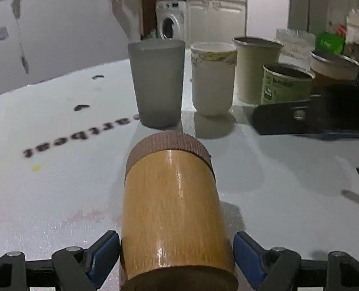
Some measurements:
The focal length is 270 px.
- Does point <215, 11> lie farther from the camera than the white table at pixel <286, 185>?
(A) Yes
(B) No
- A
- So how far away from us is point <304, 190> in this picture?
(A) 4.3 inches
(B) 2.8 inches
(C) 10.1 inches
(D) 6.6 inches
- C
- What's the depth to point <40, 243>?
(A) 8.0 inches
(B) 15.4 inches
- A
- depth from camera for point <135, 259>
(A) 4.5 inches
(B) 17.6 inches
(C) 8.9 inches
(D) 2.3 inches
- A
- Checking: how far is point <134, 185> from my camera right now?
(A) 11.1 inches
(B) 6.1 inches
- B
